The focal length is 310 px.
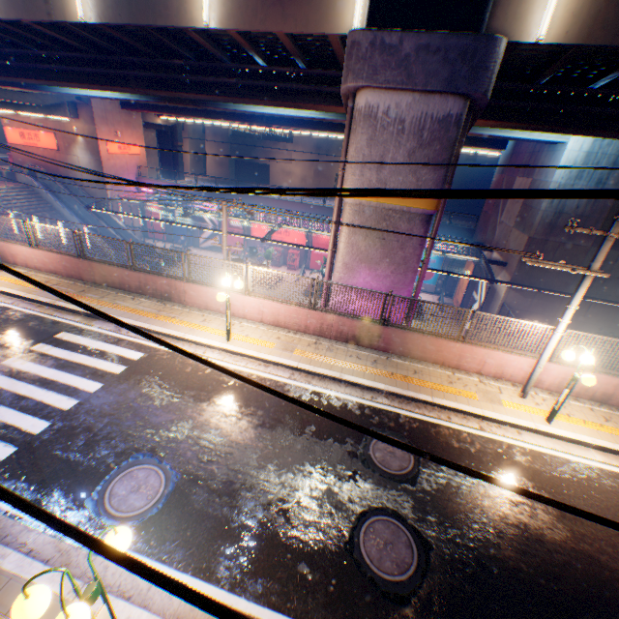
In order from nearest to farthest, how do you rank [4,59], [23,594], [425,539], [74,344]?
[23,594] < [425,539] < [74,344] < [4,59]

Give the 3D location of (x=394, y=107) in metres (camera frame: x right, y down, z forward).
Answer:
(2.53, -6.04, 9.27)

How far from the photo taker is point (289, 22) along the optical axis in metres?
9.69

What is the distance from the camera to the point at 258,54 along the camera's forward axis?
12.4 meters

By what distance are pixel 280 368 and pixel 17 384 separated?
275 inches

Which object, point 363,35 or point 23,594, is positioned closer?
point 23,594

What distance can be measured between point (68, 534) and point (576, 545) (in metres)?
8.71

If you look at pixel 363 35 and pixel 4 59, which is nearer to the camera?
pixel 363 35

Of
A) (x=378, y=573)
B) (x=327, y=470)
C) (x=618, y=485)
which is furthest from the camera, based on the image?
(x=618, y=485)

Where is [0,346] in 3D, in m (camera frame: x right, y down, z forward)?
(-9.42, 1.14, 9.44)

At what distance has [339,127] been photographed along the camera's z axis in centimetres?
2808

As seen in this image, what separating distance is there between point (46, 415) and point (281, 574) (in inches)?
258

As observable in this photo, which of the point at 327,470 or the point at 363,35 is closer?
the point at 327,470

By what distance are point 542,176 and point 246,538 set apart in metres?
22.4

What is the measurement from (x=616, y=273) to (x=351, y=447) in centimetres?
2005

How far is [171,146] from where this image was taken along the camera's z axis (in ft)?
142

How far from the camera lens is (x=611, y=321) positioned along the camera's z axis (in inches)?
737

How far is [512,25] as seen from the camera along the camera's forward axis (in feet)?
27.7

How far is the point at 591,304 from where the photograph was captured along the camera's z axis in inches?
733

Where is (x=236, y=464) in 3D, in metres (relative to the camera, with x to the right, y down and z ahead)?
(-1.61, 3.42, 6.81)

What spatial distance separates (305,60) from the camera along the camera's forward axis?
41.1 ft

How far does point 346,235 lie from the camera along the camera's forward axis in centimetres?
1128

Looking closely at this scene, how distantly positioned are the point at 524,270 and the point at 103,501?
72.8 feet
